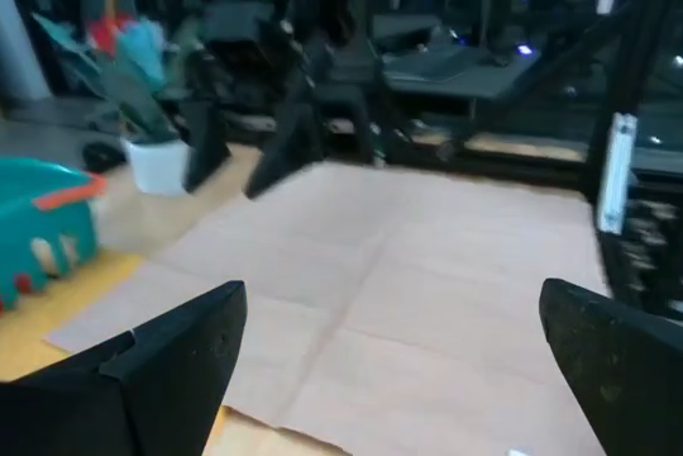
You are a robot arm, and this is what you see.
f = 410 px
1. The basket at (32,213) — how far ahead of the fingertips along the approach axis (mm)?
256
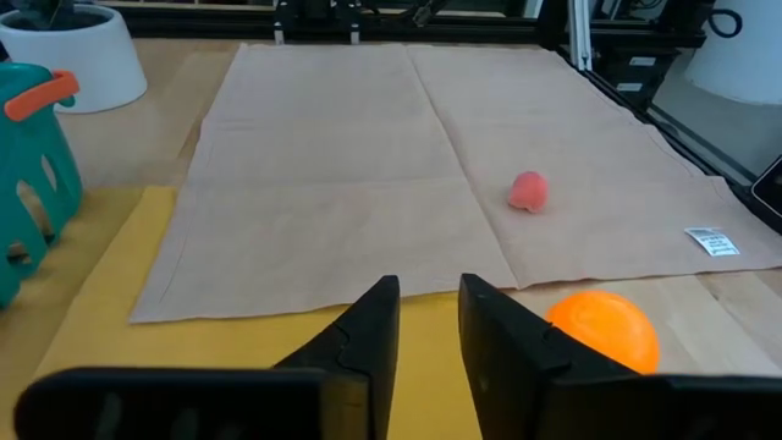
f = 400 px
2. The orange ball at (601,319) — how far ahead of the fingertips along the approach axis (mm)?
62
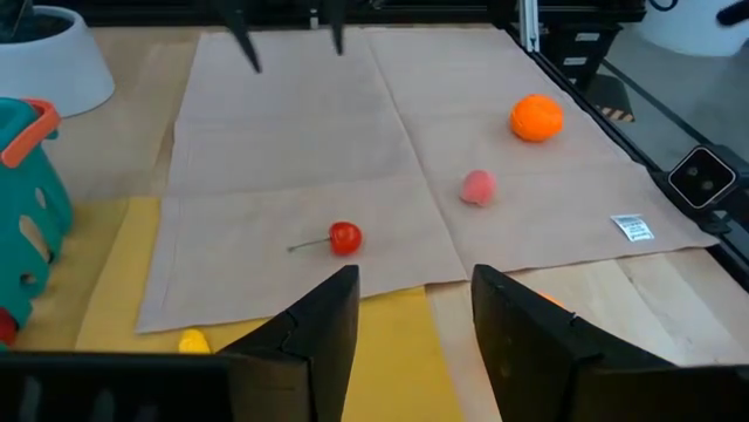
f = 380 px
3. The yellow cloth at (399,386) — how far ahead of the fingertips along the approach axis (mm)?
83
